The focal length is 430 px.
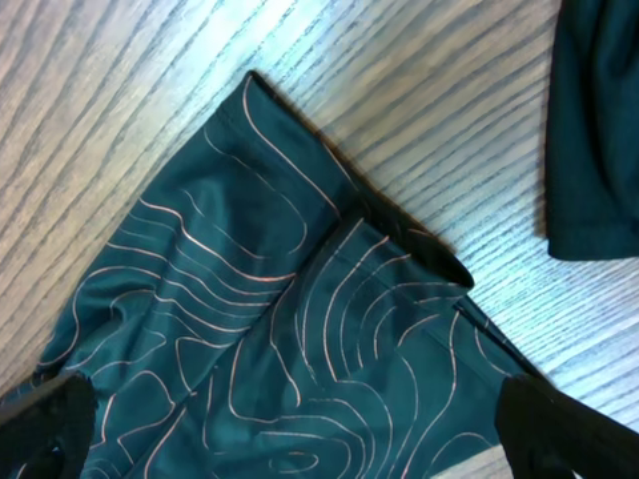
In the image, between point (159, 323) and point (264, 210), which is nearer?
point (264, 210)

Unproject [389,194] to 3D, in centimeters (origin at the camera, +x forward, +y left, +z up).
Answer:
(18.6, -2.9, 1.9)

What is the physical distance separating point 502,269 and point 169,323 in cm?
16.0

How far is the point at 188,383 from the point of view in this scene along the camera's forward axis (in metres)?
0.228

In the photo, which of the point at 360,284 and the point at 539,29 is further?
the point at 360,284

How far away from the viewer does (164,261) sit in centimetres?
19.9

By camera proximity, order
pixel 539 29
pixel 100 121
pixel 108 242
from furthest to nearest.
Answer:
pixel 108 242, pixel 100 121, pixel 539 29

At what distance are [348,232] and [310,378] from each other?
85 millimetres

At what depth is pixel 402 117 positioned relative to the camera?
172mm

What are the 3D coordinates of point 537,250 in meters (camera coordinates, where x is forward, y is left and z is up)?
(0.193, -0.095, -0.005)

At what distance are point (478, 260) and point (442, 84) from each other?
78 millimetres

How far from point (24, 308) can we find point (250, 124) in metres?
0.166

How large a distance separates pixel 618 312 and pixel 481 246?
0.238 feet

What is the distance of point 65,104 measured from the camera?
17.7 centimetres

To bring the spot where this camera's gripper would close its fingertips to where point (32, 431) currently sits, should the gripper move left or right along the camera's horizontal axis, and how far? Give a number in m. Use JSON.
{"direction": "left", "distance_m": 0.044}

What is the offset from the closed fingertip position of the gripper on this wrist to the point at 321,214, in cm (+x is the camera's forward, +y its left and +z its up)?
(9.4, -0.6, 4.5)

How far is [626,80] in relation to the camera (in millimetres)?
141

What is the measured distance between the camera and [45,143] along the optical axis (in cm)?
18.5

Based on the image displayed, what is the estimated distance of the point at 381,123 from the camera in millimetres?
173

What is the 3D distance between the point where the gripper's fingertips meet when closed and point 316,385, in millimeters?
136

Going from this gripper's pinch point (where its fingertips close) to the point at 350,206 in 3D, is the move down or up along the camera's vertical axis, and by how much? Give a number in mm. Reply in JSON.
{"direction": "up", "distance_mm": 48}

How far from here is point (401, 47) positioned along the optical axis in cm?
16.1

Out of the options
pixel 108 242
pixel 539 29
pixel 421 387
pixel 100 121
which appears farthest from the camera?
pixel 421 387

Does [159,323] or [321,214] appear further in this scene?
[159,323]

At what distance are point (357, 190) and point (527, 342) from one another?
114mm

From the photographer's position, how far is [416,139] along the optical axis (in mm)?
175

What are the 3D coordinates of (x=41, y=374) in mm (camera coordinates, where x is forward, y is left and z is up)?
(241, 161, -79)
